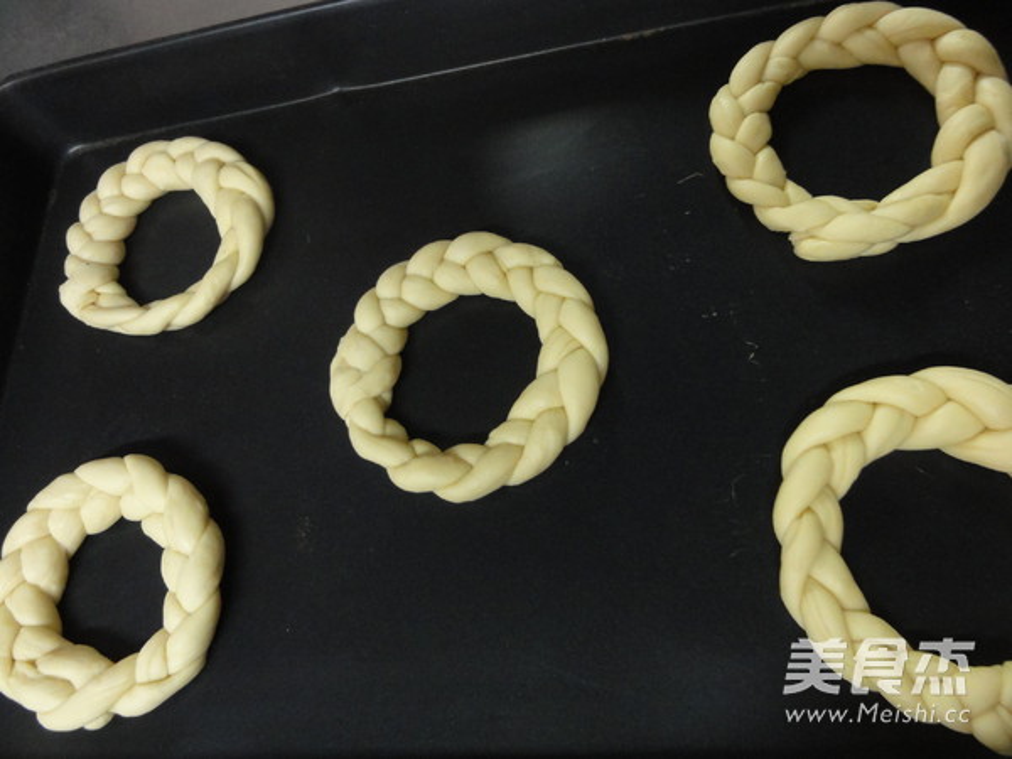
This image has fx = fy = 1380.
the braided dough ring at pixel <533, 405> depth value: 48.8 cm
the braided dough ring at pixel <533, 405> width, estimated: 10.0 cm
